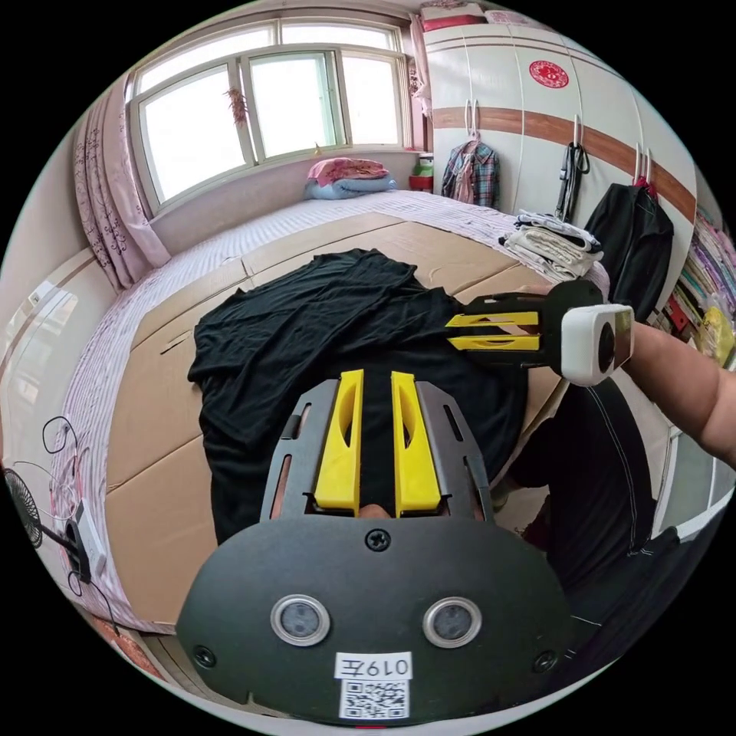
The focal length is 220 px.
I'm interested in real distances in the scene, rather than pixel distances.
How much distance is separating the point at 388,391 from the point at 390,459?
126 mm

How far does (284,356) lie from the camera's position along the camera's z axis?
0.450 meters

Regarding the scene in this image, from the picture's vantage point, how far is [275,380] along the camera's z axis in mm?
420

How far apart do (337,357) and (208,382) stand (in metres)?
0.313

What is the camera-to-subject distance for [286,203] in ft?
6.781

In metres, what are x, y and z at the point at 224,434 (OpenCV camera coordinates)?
(-0.271, 0.113, 0.338)

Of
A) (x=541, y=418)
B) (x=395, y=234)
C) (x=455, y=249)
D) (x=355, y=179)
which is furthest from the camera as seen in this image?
(x=355, y=179)

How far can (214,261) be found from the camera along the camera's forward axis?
1144 millimetres

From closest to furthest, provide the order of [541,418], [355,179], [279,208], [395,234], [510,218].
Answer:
[541,418]
[395,234]
[510,218]
[355,179]
[279,208]

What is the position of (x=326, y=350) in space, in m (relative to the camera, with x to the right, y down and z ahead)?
(-0.092, -0.047, 0.439)

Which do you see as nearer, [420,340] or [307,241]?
[420,340]

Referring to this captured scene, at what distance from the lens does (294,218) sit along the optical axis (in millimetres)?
1510

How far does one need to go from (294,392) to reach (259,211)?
9.148ft

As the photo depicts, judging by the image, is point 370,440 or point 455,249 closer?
point 370,440

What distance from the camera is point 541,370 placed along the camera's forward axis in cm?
39.0

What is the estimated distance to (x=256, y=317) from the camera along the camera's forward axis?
1.887ft

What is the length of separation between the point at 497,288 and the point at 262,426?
2.391ft

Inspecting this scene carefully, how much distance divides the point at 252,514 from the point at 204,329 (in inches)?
23.13

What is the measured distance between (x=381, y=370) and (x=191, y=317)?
2.676 feet

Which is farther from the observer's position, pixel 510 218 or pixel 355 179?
pixel 355 179

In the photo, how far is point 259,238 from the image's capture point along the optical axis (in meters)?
1.265

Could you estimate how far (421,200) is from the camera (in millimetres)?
1575

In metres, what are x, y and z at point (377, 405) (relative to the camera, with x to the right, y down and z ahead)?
(0.012, 0.057, 0.380)
